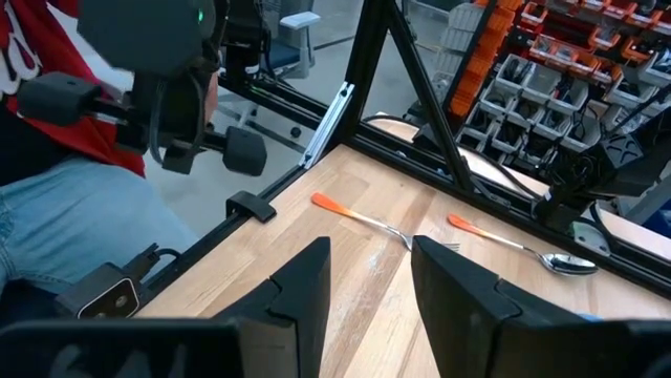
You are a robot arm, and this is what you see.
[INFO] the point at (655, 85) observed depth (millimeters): 1568
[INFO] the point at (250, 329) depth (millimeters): 37
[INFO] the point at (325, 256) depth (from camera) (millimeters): 88
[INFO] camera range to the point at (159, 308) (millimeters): 307
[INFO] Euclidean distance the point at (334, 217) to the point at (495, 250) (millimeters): 229
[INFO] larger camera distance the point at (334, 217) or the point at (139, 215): point at (139, 215)
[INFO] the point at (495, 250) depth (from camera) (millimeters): 471
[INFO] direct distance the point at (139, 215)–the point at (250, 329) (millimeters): 702
